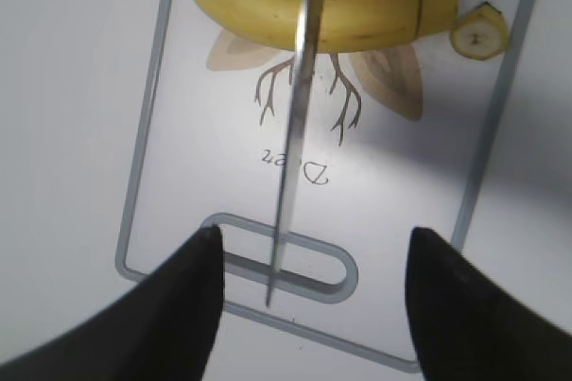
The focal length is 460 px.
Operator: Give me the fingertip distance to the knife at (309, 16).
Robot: Measured at the fingertips, my distance to the knife at (309, 16) is 15.8 centimeters.
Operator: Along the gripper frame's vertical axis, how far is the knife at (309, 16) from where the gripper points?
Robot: The TCP, moving up or down in the gripper's frame to center on the knife at (309, 16), needs to go 4.5 centimeters up.
